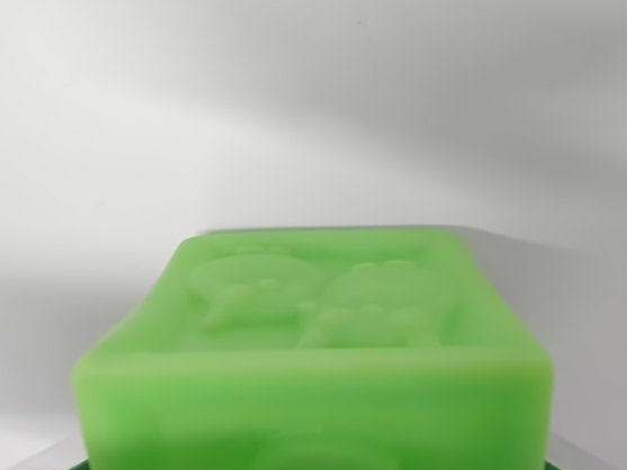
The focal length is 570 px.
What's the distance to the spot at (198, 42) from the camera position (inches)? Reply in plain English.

Seen from the camera, the spot at (198, 42) lies at a depth of 4.2 inches.

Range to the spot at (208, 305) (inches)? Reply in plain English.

From the lens, the spot at (208, 305) is about 3.3 inches away.

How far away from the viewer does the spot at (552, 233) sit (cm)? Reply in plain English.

The depth of the spot at (552, 233) is 11.4 centimeters.

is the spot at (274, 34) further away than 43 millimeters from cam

yes

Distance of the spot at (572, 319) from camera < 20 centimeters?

yes

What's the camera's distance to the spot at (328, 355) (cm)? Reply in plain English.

The spot at (328, 355) is at a depth of 6.9 centimeters.

